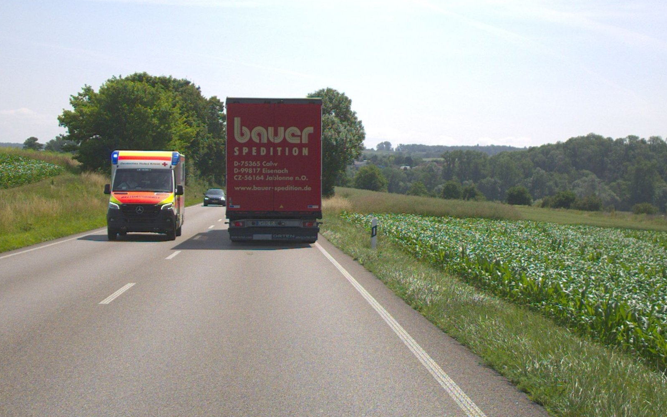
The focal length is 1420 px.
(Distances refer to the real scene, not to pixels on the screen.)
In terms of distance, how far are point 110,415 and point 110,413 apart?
259 millimetres

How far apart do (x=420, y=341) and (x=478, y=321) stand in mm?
956

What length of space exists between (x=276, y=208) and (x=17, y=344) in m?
23.4

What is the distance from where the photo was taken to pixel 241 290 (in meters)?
21.1

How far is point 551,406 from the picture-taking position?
994 centimetres

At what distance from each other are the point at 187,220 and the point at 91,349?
1141 inches

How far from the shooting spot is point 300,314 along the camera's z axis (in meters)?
17.2

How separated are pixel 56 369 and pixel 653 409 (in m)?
5.12

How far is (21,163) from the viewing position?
245 feet

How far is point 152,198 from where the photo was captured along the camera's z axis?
138 feet

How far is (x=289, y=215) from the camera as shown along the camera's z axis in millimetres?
37014

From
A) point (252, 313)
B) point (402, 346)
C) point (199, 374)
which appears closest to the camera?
point (199, 374)

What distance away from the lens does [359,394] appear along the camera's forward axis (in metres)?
10.6

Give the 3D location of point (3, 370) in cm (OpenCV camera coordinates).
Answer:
(-273, 133, 1174)

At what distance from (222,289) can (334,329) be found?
601cm

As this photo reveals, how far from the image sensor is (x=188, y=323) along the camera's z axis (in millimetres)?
15923

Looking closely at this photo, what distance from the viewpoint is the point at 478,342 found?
13.7 metres

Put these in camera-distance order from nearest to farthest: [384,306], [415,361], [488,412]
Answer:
[488,412] < [415,361] < [384,306]

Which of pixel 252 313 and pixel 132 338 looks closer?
pixel 132 338

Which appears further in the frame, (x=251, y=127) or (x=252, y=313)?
(x=251, y=127)

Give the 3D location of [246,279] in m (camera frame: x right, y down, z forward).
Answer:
(-1.46, 1.17, 23.66)

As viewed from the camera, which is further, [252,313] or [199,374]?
[252,313]

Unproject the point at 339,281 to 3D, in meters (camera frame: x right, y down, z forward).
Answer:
(0.10, 1.20, 23.44)
